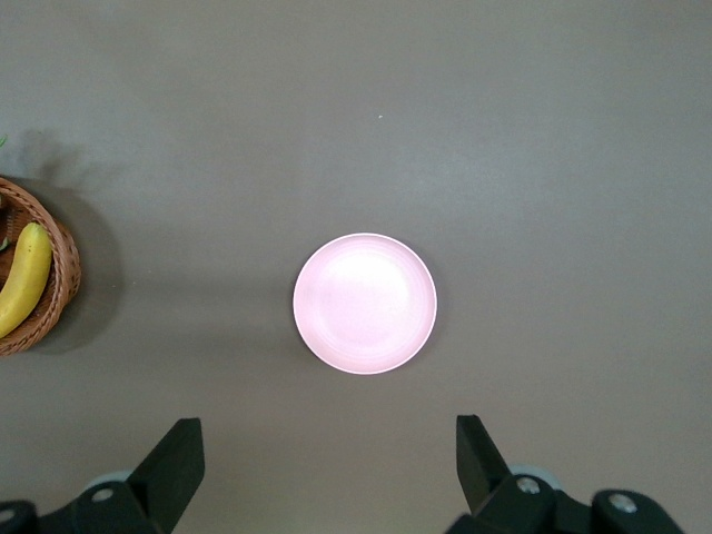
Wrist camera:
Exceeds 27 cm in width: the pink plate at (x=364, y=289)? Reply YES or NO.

NO

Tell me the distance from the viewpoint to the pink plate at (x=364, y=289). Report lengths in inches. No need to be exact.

24 in

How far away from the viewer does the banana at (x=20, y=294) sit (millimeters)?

573 mm

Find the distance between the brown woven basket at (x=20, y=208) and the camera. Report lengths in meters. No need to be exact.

0.59 m

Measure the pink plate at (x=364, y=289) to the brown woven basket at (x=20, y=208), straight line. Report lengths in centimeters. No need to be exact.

49 cm

